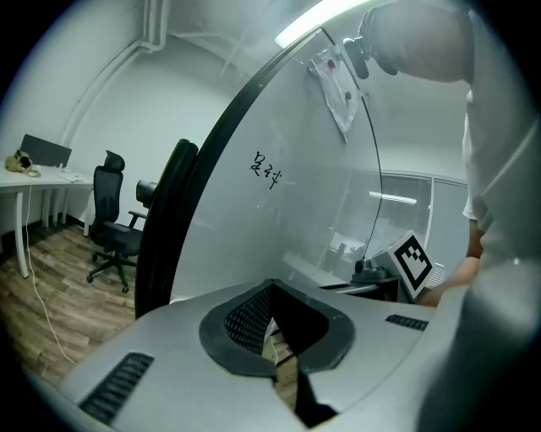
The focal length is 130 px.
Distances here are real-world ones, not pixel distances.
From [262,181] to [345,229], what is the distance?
0.377m

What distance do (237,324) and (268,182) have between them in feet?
0.490

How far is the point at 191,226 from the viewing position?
0.379 feet

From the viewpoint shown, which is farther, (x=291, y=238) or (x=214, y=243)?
(x=291, y=238)

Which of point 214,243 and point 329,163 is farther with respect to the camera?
point 329,163

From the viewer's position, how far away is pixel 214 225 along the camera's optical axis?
0.131 metres

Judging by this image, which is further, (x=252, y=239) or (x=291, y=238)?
(x=291, y=238)

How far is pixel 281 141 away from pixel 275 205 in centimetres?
9.0

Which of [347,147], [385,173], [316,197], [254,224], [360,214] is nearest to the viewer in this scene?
[254,224]

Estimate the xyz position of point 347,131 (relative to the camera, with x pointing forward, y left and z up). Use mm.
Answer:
(272, -202, 228)

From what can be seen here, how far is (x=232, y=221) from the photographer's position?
14.4cm

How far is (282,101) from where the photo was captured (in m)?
0.143

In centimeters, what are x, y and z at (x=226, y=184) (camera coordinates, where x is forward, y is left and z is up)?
(12.9, 4.8, 3.5)

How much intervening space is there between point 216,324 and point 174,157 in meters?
0.120

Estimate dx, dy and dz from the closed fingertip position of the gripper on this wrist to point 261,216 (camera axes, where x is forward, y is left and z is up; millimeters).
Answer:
(59, 21, 54)

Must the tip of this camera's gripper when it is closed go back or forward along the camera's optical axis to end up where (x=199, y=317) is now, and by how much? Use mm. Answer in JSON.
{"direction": "back", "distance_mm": 61}

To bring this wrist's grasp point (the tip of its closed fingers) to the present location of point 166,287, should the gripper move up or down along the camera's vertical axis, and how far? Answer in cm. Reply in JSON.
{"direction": "down", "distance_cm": 2.3}

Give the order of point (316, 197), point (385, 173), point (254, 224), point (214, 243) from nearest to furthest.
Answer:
point (214, 243) → point (254, 224) → point (316, 197) → point (385, 173)

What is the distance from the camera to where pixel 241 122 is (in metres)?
0.120

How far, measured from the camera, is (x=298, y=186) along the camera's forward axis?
20.1 cm

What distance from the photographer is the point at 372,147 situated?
0.478m

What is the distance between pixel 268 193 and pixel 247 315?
136mm

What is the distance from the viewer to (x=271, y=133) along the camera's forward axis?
14.7 cm

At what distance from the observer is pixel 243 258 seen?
166mm

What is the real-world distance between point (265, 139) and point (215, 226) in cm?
12.1

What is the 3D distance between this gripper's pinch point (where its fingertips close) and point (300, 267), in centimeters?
18.0

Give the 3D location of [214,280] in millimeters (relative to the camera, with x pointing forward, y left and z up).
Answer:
(144, 72, -82)
